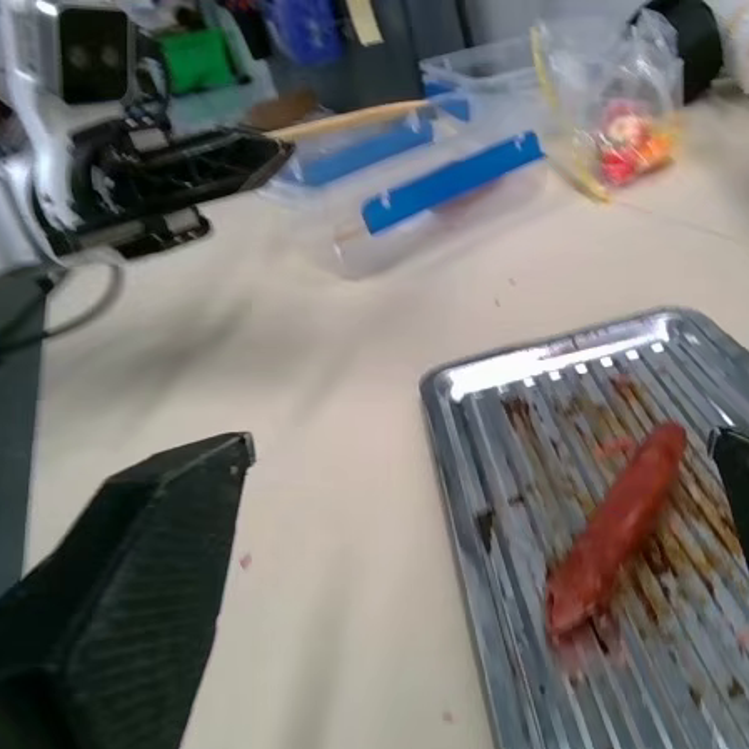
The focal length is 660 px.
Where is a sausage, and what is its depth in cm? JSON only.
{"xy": [616, 526], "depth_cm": 21.9}
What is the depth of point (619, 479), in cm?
23.7
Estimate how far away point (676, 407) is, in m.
0.278
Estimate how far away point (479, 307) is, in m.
0.400
